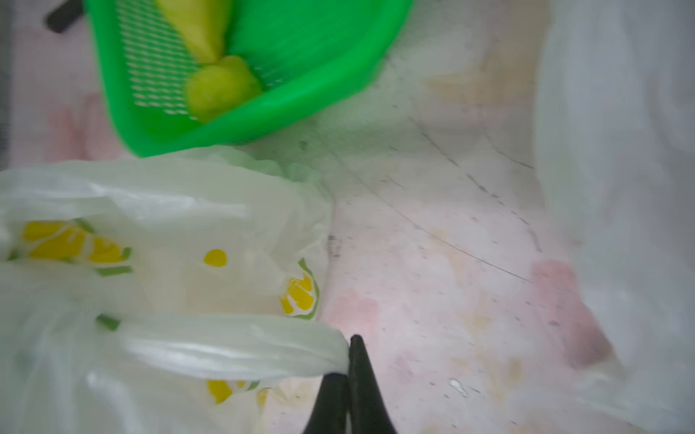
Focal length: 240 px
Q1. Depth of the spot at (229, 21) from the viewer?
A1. 10.5 in

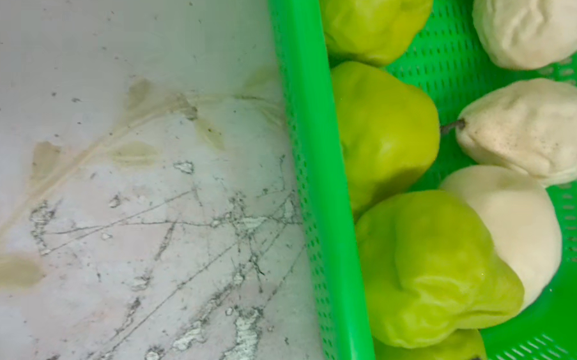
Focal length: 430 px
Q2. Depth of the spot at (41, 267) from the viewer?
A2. 8.1 in

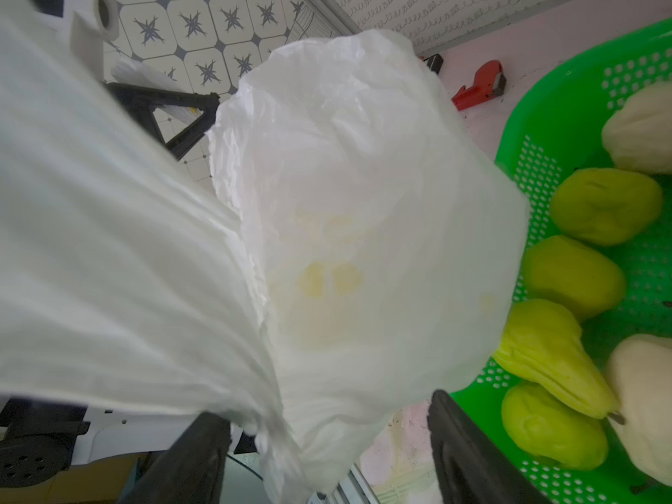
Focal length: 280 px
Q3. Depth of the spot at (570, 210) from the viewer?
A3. 10.4 in

